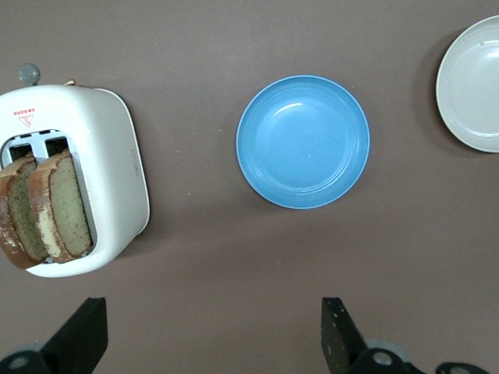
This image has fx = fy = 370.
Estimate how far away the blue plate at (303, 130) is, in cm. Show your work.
Real size ≈ 19.9 cm
Opposite edges: (303, 75), (303, 208)
Apparent size = 208 - 75 = 133 px
Distance from the camera = focal length · real size / apparent size = 370 · 19.9 / 133 = 55.4 cm
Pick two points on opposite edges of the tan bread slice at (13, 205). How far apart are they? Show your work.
Real size ≈ 10.6 cm
Opposite edges: (8, 165), (22, 267)
Apparent size = √((22 - 8)² + (267 - 165)²) = 103 px
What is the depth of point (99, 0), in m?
0.536
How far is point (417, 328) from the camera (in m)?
0.609
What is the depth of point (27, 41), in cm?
54.4
